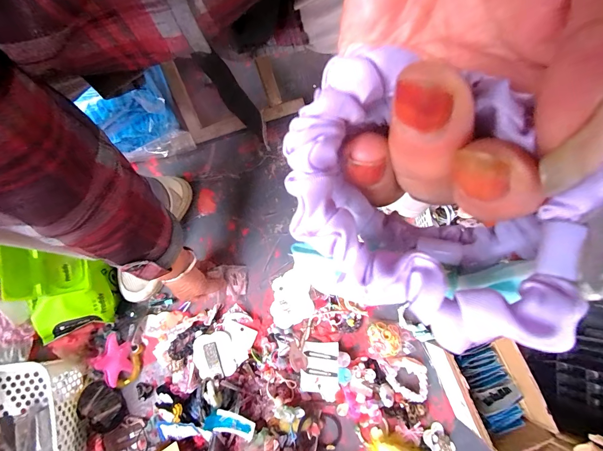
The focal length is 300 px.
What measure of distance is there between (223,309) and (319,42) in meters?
0.45

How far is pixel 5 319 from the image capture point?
49.6cm

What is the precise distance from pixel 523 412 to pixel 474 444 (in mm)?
144

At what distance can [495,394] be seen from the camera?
1.481ft

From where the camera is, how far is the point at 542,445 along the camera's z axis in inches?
15.41

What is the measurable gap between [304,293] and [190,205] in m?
0.29

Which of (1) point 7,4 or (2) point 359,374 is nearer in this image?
(1) point 7,4

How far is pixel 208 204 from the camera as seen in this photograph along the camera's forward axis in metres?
0.62

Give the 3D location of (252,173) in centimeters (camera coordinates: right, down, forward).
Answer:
(-10.3, -11.0, 63.7)

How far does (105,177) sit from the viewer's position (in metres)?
0.28

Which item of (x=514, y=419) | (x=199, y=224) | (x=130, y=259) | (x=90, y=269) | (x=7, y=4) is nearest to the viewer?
(x=7, y=4)

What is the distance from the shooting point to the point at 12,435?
1.566 ft

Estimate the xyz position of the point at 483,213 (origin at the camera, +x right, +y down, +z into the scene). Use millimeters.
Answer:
(40, -3, 66)

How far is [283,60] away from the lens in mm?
672

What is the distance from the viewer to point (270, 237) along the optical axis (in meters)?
0.60

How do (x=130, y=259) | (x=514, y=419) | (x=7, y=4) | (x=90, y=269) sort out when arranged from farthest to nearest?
(x=90, y=269)
(x=514, y=419)
(x=130, y=259)
(x=7, y=4)

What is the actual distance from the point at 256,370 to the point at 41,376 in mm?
377

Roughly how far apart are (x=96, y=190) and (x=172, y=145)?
375 millimetres

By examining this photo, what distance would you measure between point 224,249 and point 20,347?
0.37 m

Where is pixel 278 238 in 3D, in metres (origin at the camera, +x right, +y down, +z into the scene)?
(-0.045, 0.025, 0.604)

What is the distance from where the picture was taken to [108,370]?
50.9 cm

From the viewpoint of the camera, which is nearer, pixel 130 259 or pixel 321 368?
pixel 130 259

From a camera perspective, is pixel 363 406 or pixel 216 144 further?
pixel 216 144
